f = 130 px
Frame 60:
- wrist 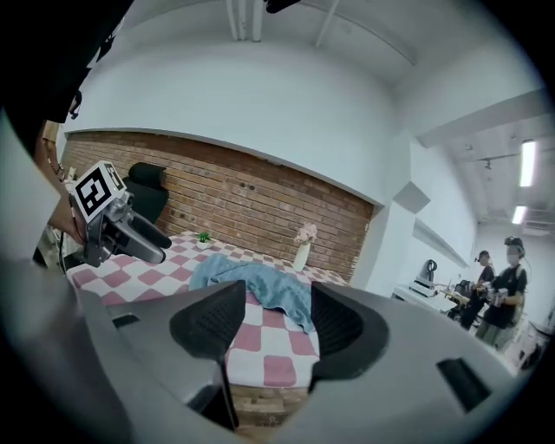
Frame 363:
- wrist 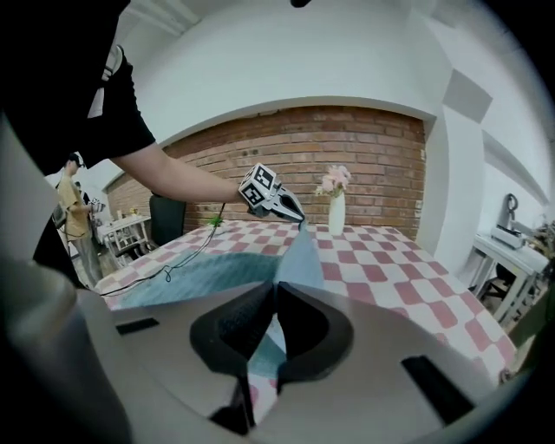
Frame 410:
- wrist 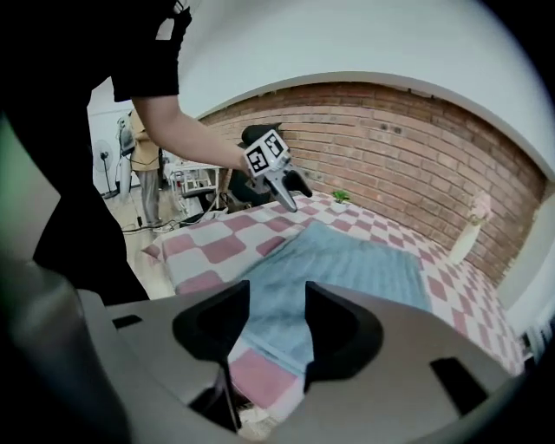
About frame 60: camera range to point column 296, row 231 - 98.9 cm
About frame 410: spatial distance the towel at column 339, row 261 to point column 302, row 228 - 15.7 cm
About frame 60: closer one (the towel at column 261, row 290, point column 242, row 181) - the towel at column 261, row 290
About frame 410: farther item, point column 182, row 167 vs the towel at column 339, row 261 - point column 182, row 167
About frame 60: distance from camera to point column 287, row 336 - 29.2 cm
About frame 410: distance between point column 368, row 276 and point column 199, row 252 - 34.1 cm
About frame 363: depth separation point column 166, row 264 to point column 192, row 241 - 19.9 cm
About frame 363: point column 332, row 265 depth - 38.7 cm
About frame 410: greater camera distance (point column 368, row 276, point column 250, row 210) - point column 250, row 210
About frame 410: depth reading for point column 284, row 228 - 36.8 cm
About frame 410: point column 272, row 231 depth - 34.8 cm
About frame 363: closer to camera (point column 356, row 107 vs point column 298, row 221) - point column 298, row 221
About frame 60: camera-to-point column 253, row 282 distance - 49.8 cm
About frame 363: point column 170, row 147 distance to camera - 90.1 cm
